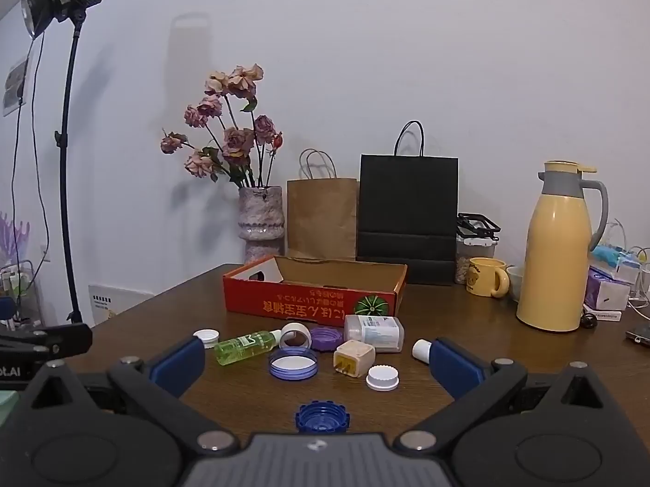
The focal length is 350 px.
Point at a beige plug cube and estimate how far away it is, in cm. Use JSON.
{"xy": [354, 357], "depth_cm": 42.2}
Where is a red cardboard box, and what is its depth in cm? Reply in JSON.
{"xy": [321, 292], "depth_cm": 58.5}
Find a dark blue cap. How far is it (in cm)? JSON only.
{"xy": [321, 415], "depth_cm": 33.1}
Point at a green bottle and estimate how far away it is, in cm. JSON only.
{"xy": [230, 351], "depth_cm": 44.6}
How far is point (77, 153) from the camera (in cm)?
120.1
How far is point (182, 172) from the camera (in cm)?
109.4
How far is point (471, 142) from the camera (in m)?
0.868
